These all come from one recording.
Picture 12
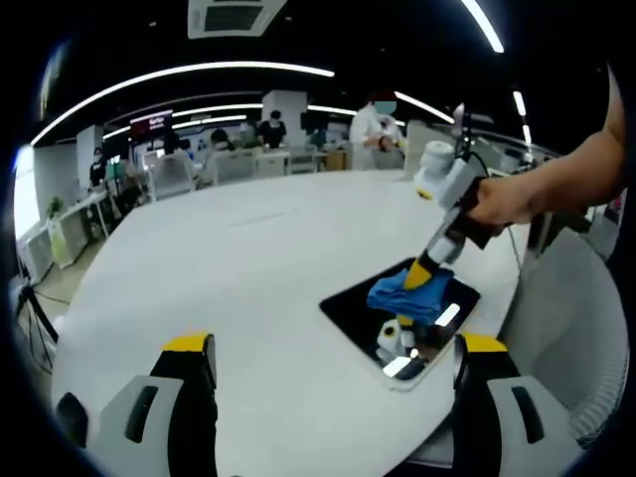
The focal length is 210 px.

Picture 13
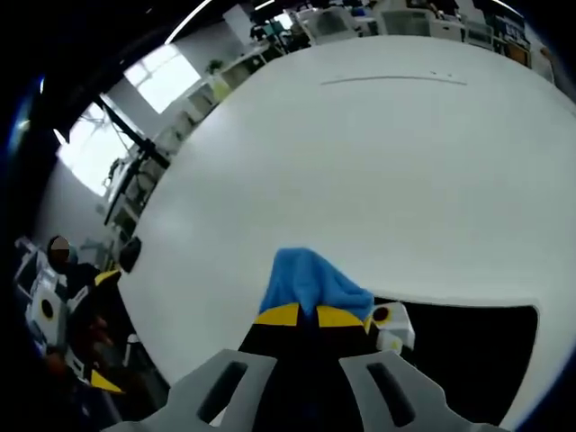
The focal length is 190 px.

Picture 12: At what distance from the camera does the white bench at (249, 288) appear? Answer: 31.1 cm
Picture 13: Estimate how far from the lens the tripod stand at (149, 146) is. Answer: 57.6 cm
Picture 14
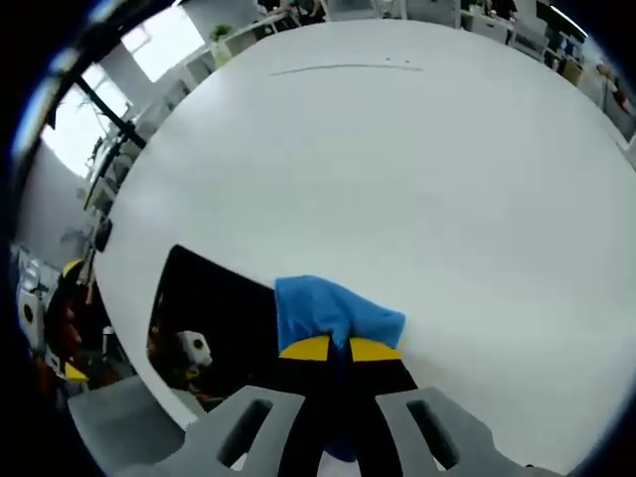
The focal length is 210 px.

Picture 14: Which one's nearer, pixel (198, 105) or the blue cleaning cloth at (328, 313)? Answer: the blue cleaning cloth at (328, 313)
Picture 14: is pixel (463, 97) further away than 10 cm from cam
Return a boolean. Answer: true
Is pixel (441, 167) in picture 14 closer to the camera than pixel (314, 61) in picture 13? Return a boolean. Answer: true
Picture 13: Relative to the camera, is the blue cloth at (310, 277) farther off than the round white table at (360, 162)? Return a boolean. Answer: false
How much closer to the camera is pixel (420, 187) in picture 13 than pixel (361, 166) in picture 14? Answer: 3.5 cm
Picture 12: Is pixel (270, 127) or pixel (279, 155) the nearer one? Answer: pixel (279, 155)
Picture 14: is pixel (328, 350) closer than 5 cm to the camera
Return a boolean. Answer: false
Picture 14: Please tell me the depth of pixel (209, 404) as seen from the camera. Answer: 12.4 cm
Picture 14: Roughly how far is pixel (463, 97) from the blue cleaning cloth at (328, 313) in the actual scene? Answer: 30.6 cm
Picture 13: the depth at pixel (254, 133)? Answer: 30.8 cm
